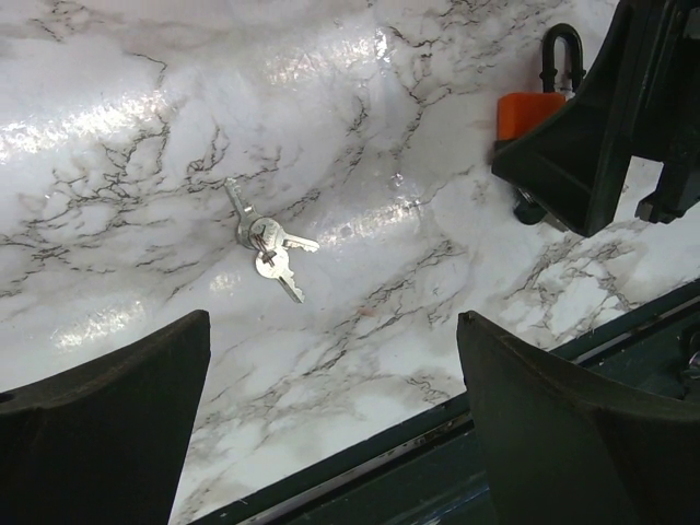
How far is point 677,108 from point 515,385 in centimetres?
15.3

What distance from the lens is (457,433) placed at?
0.329 metres

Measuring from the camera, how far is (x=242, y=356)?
0.814ft

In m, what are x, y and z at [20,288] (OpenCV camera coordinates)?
(-0.158, 0.010, 0.201)

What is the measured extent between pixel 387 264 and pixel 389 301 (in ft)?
0.081

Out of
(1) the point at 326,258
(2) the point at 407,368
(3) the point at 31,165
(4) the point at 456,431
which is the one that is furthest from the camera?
(4) the point at 456,431

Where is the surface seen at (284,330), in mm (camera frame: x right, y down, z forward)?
(-40, 37, 253)

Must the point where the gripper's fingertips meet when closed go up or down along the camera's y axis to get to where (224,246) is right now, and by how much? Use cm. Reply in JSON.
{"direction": "up", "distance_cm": 3.0}

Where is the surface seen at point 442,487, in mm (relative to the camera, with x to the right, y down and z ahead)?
(70, 172, 334)

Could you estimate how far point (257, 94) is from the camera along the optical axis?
21.5cm

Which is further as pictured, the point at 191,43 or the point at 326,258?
the point at 326,258

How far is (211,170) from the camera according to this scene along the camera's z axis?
217 millimetres

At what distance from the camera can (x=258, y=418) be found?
26.2 cm

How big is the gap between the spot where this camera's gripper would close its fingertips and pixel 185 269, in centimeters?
11.3

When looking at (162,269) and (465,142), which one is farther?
(465,142)

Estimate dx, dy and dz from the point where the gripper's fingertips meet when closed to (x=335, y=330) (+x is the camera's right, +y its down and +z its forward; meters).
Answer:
(-0.005, 0.020, 0.116)

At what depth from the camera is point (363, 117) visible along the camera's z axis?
237mm

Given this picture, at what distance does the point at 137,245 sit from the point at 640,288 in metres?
0.377

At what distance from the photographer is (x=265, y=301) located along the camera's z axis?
0.803 ft

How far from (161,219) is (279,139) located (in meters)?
0.073

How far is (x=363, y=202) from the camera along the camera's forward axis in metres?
0.250

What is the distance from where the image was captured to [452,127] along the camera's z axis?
0.258 m

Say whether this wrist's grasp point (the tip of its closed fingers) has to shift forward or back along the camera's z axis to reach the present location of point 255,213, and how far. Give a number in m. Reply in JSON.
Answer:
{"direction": "forward", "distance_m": 0.080}

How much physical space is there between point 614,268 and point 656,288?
0.061 m

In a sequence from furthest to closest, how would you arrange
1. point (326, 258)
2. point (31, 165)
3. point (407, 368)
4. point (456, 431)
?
point (456, 431)
point (407, 368)
point (326, 258)
point (31, 165)

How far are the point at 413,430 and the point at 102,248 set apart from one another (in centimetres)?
23.5

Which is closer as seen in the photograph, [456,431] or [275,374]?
[275,374]
